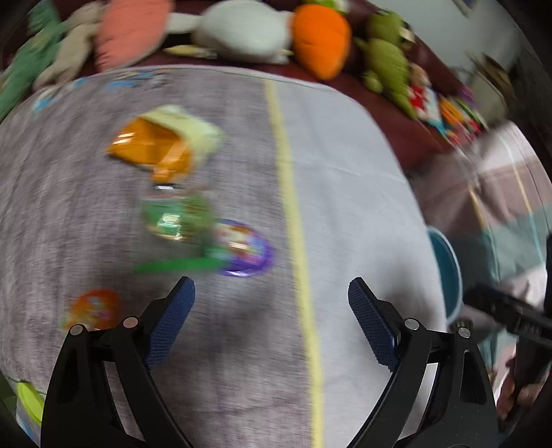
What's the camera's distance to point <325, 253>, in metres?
0.219 m

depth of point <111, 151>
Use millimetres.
179 mm

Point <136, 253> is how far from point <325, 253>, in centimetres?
18.8 cm

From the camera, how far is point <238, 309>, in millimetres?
171 mm

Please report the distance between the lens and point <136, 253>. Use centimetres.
16.3 cm

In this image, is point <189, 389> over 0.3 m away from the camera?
nope

